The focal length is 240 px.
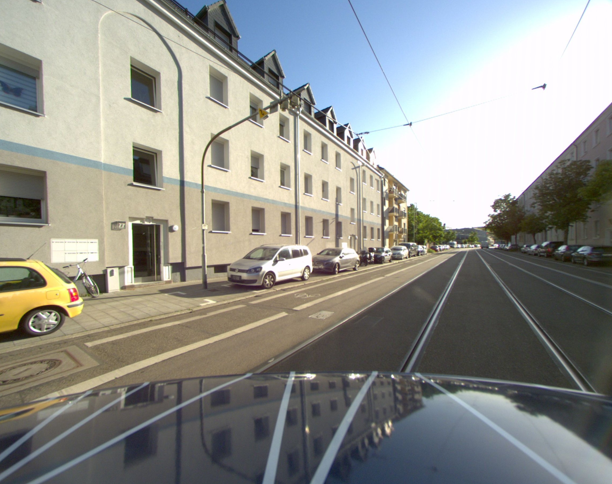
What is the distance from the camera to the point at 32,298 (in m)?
4.00

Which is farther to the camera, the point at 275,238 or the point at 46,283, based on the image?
the point at 275,238

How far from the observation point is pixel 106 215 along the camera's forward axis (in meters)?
7.68

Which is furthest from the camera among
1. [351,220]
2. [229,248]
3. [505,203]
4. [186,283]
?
[505,203]

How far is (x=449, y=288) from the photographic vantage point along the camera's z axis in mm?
9780

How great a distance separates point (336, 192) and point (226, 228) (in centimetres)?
1335

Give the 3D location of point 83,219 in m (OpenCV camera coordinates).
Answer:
(-6.84, -0.67, 7.12)

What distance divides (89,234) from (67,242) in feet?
1.90

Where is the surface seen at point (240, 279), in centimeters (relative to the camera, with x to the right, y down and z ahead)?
(-235, 133, 845)

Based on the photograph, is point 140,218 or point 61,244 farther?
point 140,218

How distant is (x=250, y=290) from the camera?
9257 millimetres

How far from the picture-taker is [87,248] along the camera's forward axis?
7.16 m

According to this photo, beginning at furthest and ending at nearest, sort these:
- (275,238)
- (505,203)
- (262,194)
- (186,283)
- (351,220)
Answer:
(505,203) → (351,220) → (275,238) → (262,194) → (186,283)

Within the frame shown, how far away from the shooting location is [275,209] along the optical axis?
1469cm

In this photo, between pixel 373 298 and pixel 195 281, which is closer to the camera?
pixel 373 298

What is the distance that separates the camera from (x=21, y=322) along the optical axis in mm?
3825

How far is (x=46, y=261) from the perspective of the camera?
21.0 ft

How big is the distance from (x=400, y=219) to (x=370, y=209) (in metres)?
15.2

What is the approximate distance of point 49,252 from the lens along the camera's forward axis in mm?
6471

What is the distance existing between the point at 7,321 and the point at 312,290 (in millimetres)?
8000

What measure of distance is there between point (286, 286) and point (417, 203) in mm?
48451

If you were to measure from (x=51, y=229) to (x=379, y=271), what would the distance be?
16379mm

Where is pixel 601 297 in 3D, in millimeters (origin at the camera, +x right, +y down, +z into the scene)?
(9080, 1720, 7945)
